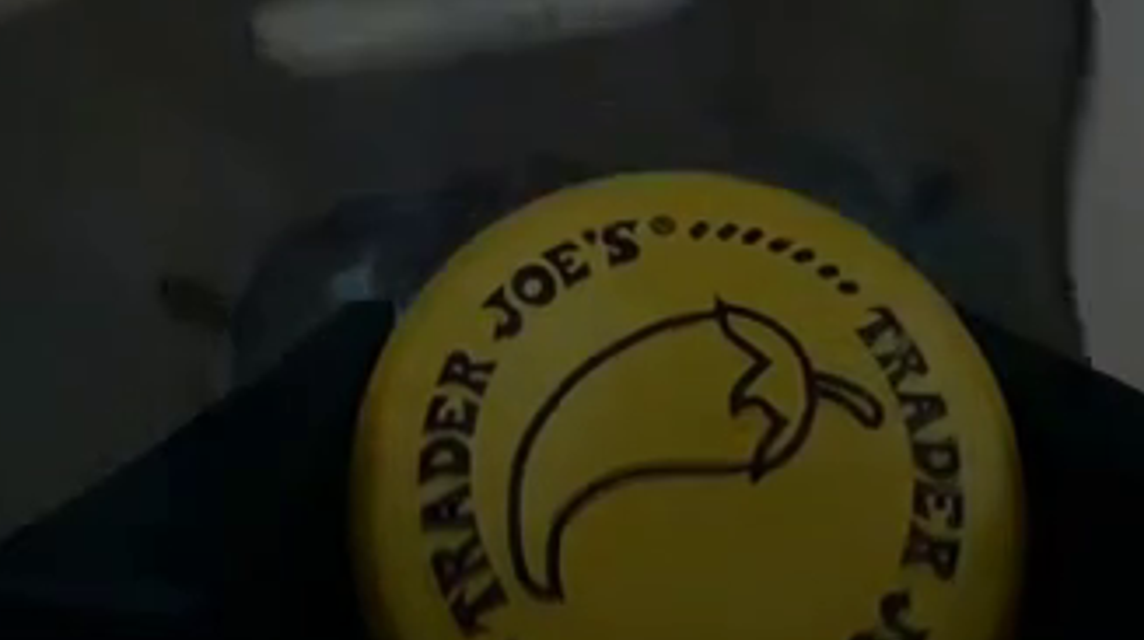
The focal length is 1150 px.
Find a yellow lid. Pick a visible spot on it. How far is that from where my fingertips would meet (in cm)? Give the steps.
Where the fingertips would meet: at (678, 347), depth ≈ 10.9 cm
Yellow lid: at (687, 529), depth ≈ 7.3 cm
Forward = object depth - fingertip depth = 7.3 - 10.9 = -3.6 cm
Right of the fingertips ≈ -0.3 cm
Down from the fingertips ≈ 0.5 cm
Straight-line distance = √(forward² + right² + down²) = √((-3.6)² + (-0.3)² + 0.5²) = 3.6 cm
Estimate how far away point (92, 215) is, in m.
0.218
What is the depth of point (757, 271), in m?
0.081
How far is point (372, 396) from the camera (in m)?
0.083
